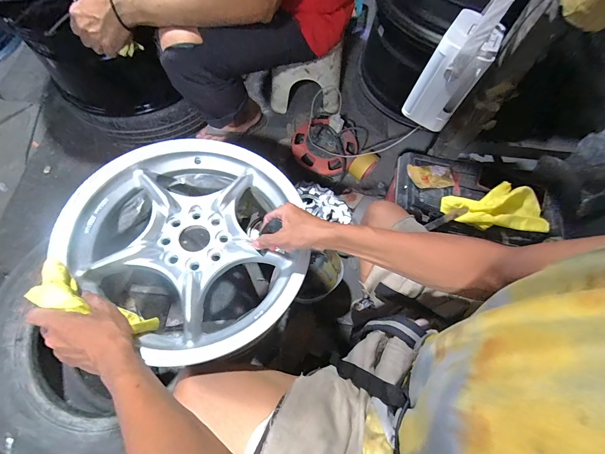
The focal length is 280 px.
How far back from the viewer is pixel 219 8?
506mm

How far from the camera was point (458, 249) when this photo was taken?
15.00 inches

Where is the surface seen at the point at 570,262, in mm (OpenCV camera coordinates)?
(244, 32, 258)

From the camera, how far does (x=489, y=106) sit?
0.604 metres

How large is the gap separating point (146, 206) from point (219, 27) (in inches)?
14.87

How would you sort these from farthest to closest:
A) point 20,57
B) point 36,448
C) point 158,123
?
1. point 20,57
2. point 158,123
3. point 36,448

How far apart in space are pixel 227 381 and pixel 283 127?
2.598 ft

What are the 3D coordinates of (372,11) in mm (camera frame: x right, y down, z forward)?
(267, -817, 1075)

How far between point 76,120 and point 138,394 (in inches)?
40.58

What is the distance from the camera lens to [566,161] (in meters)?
0.703

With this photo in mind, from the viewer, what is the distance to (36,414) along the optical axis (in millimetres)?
529

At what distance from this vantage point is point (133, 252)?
1.509ft

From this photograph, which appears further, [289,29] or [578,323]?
[289,29]

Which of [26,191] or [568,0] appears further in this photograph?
[26,191]

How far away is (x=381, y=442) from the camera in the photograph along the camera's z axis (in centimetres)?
36.0

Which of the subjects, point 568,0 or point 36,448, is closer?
point 568,0

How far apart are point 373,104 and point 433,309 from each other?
781mm

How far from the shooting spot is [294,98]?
96.1cm

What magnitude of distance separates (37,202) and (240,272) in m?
0.707

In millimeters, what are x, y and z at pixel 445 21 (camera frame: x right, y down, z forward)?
(351, -504, 695)

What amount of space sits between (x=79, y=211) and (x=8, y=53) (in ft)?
3.509

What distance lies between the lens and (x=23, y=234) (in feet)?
2.706

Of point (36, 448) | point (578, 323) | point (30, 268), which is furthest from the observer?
point (30, 268)
